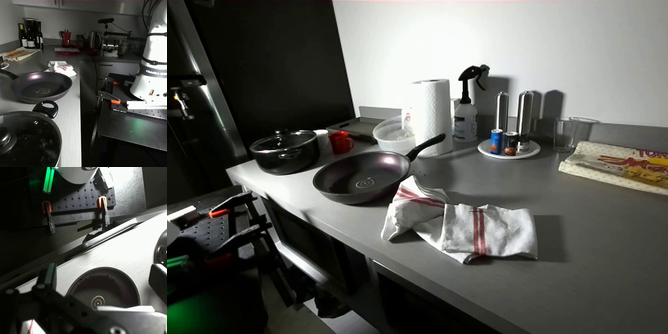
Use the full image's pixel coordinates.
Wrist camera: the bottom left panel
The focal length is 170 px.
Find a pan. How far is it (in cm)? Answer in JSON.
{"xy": [118, 292], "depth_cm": 68.8}
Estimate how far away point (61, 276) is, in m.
0.657
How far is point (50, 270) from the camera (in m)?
0.143
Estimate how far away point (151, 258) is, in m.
0.748
